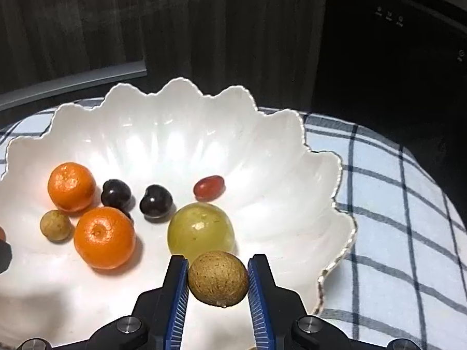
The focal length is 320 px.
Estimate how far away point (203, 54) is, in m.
0.670
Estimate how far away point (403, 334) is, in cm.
18.4
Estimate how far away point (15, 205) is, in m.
0.237
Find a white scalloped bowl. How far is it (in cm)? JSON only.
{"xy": [264, 142], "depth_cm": 28.1}
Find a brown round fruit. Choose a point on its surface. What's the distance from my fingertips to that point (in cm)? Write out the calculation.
Where the fingertips would meet: pixel (220, 266), depth ≈ 12.9 cm
Brown round fruit: pixel (217, 278), depth ≈ 10.9 cm
Ahead = object depth - fingertip depth = 10.9 - 12.9 = -2.0 cm
Right of the fingertips ≈ -0.1 cm
Down from the fingertips ≈ -0.1 cm
Straight-line distance = √(ahead² + right² + down²) = √((-2.0)² + (-0.1)² + (-0.1)²) = 2.0 cm
